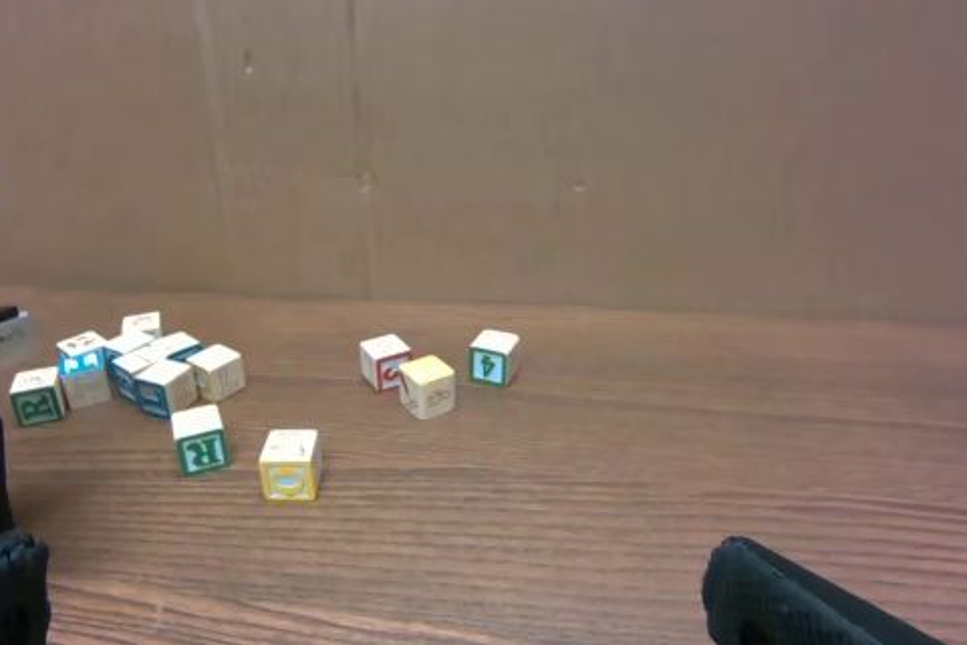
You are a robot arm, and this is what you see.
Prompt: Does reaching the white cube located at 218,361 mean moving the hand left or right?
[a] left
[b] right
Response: [a]

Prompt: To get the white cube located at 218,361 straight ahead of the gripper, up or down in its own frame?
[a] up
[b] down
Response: [b]

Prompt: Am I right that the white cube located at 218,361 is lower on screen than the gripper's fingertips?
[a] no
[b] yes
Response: [a]

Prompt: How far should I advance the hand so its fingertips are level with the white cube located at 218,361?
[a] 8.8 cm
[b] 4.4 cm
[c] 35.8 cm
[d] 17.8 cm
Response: [c]

